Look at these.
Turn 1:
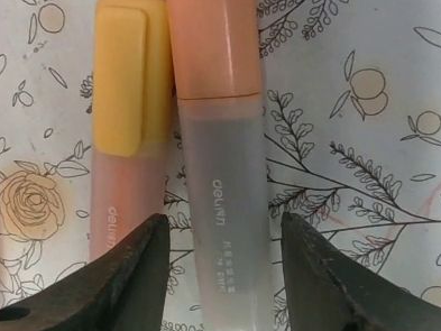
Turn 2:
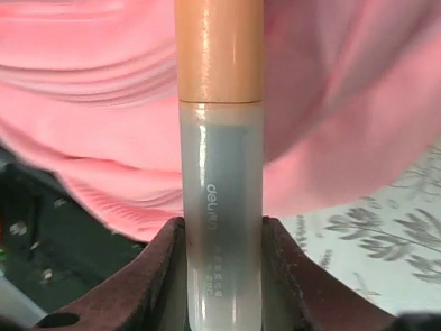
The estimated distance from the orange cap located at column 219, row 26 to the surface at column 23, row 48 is 122 mm.
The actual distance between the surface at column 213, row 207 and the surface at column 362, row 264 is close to 166 mm.
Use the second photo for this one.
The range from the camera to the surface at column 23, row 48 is 210 mm.
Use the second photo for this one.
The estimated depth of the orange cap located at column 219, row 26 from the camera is 123 mm.
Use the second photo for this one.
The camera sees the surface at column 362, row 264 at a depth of 274 mm.
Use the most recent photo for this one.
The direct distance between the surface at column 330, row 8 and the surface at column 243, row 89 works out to 49 mm.
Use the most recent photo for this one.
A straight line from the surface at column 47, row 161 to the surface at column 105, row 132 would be 59 mm long.
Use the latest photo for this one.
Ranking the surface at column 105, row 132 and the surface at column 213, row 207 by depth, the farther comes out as the surface at column 105, row 132.
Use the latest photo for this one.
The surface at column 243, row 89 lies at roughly 128 mm from the camera.
